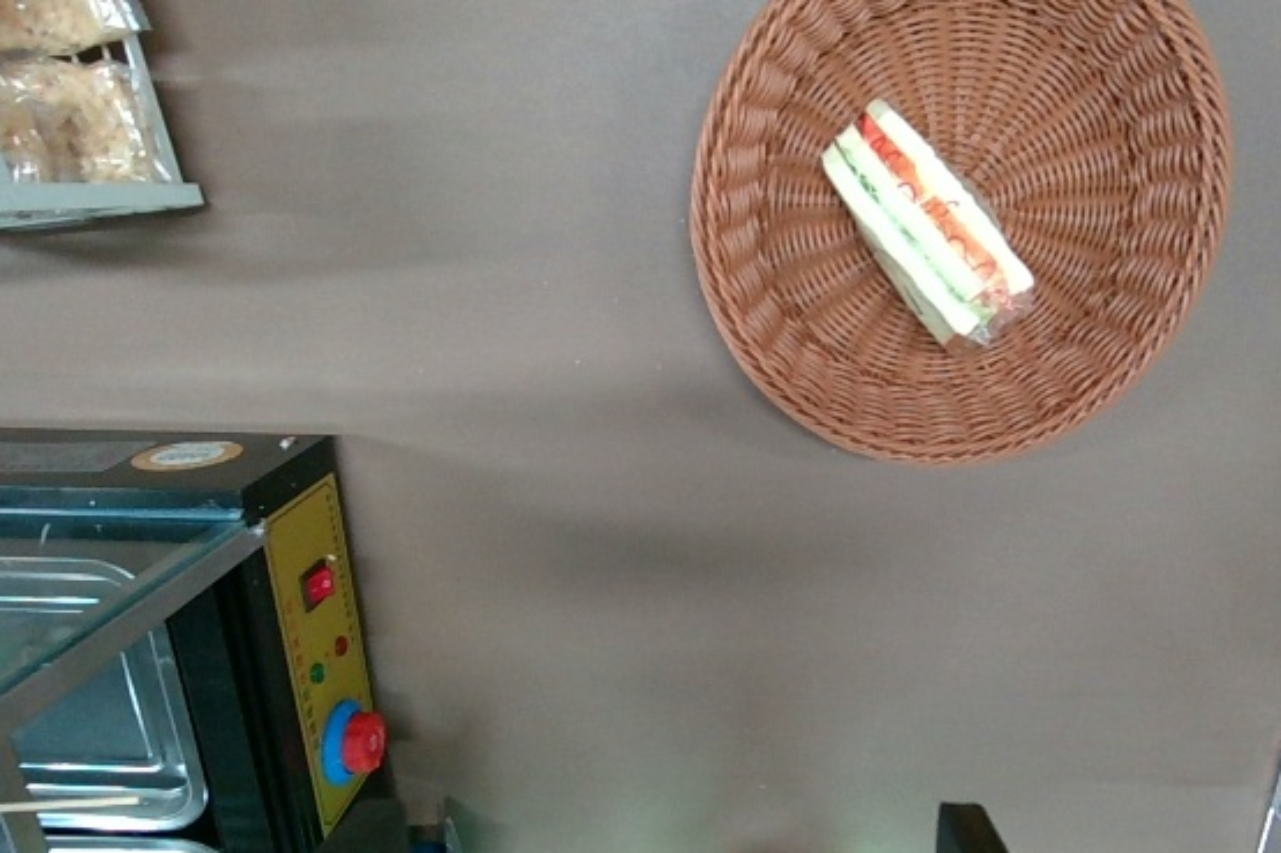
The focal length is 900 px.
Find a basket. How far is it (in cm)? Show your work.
Position in the image: (1087, 102)
Edges: (690, 213), (1224, 213)
Size in pixels = 1224 - 690 = 534 px
Physical size: about 29.2 cm
Distance = focal length * physical size / size in pixels = 900 * 29.2 / 534 = 49.2 cm
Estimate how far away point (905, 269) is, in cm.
46.4
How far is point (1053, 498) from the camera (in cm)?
61.2
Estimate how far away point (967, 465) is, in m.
0.605
